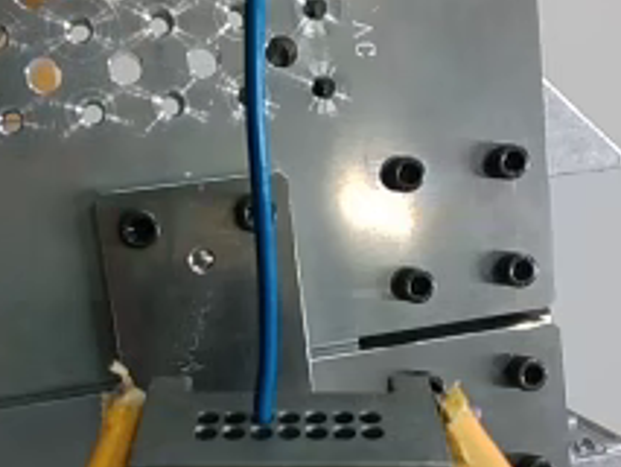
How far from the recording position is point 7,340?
0.220 m

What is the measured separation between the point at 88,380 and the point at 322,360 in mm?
63

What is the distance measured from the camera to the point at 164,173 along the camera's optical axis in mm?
227

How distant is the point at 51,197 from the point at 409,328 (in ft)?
0.336

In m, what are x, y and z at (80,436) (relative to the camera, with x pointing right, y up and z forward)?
(-0.061, -0.053, 0.225)

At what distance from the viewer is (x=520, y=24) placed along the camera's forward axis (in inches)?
9.67

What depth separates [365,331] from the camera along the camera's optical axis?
0.241m

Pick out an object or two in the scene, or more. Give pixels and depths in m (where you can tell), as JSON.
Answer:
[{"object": "small bolted plate", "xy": [185, 290], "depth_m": 0.225}, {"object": "cable", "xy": [263, 220]}, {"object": "connector", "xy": [290, 445]}]

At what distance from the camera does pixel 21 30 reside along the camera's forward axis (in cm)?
21.7

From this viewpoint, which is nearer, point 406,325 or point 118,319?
point 118,319

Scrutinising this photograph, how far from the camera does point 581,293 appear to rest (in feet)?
0.988

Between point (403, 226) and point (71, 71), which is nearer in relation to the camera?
point (71, 71)

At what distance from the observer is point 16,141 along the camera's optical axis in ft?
0.715

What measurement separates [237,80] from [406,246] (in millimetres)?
64

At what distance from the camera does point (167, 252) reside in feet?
0.734

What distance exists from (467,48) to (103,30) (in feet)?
0.316

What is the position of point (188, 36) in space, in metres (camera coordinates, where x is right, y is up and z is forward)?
(-0.031, 0.050, 0.226)

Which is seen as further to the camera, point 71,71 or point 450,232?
point 450,232
